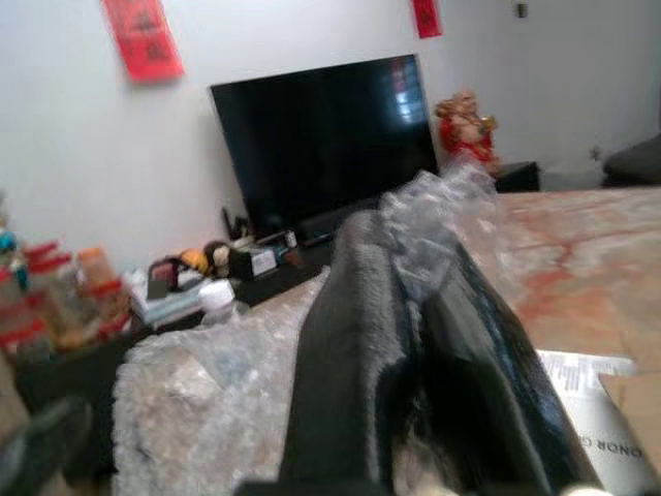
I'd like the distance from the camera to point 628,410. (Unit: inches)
The depth is 9.4 in.

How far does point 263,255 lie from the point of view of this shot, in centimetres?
It's 134.7 cm away.

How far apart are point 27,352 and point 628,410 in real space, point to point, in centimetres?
Approximately 124.5 cm.

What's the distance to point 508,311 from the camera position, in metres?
Roughly 0.066 m from the viewpoint.

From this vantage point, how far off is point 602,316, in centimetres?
Point 602,316 sits about 39.4 cm away.

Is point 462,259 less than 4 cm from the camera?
no

